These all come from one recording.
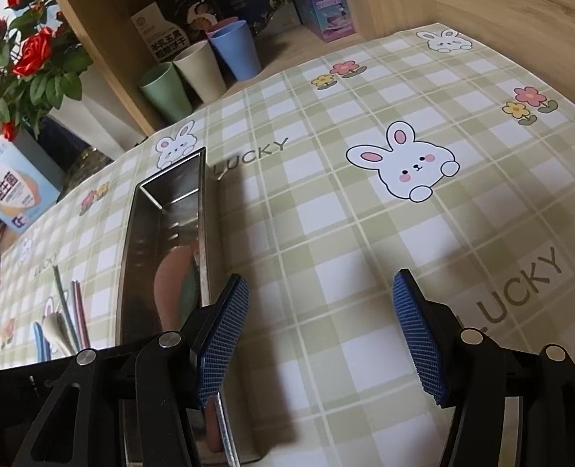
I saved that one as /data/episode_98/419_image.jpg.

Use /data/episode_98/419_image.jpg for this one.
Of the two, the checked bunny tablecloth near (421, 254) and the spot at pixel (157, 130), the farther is the spot at pixel (157, 130).
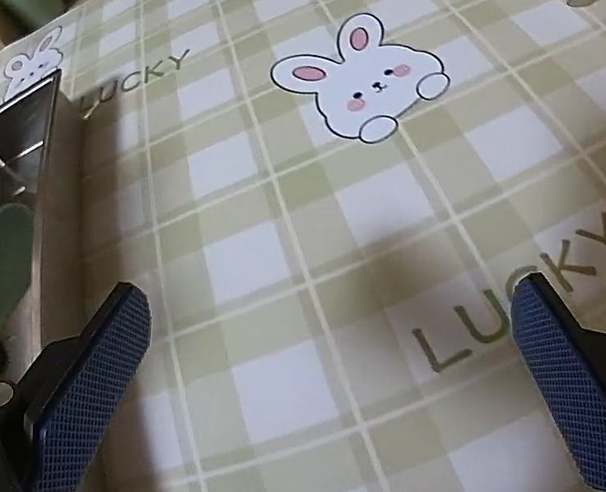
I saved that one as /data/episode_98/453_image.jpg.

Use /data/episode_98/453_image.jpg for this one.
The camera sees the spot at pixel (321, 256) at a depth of 21.5 cm.
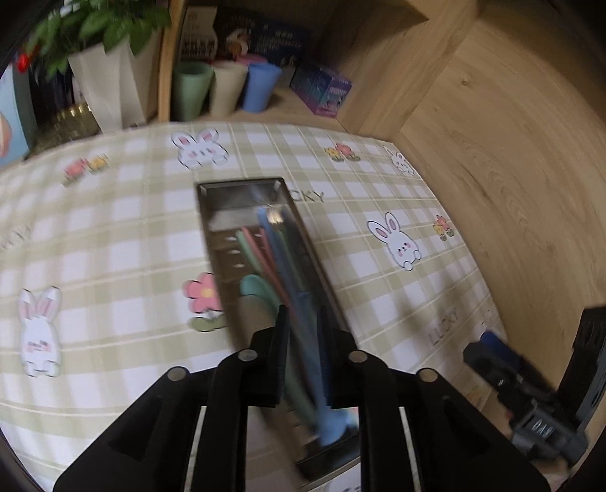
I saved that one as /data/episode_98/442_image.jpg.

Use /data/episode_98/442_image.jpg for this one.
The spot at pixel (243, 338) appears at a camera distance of 16.1 cm.
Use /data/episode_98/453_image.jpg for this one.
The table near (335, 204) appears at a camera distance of 22.6 cm.
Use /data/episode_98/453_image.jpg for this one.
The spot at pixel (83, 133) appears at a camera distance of 31.2 cm.
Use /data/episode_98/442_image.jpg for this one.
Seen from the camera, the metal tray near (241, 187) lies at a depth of 23.1 cm.
